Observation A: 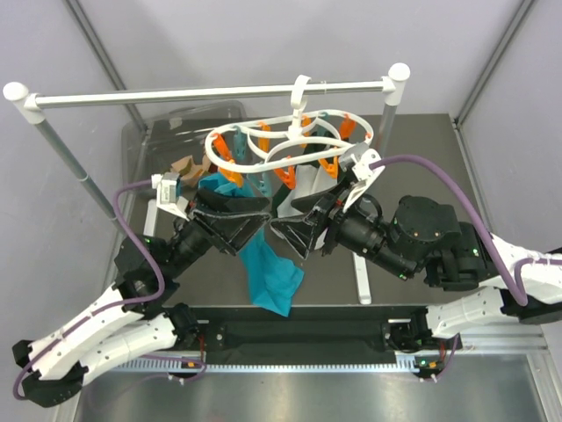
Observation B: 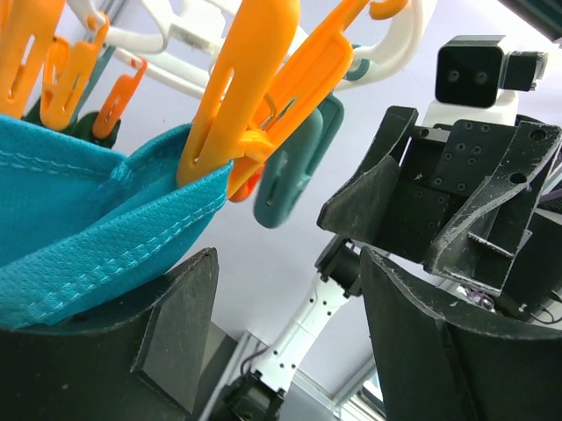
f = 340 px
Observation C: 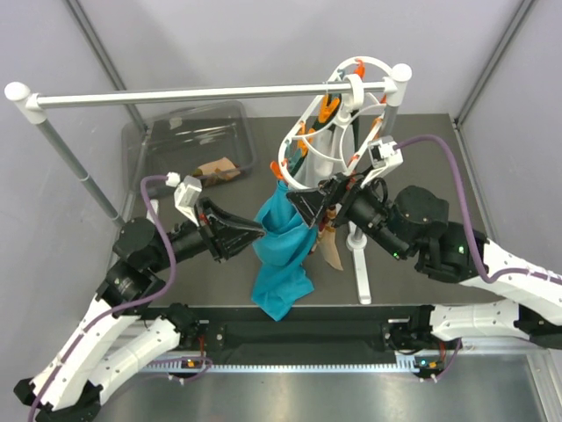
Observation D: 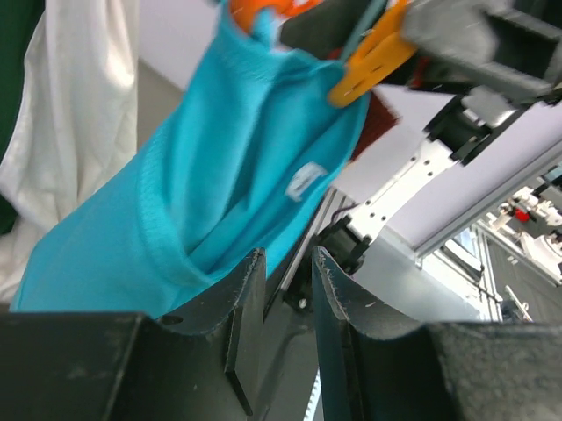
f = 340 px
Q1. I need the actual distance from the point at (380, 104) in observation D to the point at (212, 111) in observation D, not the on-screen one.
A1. approximately 10.1 cm

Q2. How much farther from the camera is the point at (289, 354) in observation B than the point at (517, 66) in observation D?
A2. 38.8 cm

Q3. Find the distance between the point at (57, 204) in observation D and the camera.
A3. approximately 35.8 cm

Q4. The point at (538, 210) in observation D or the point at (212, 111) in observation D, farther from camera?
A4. the point at (538, 210) in observation D

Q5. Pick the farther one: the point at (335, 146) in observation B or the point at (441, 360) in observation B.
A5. the point at (335, 146) in observation B

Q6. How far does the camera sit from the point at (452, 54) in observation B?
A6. approximately 23.1 cm

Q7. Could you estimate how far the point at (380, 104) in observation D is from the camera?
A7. approximately 20.3 cm

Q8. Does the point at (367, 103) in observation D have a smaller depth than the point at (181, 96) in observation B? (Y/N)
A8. Y

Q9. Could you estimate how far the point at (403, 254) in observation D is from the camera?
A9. approximately 89.1 cm

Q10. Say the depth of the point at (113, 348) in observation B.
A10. approximately 6.3 cm

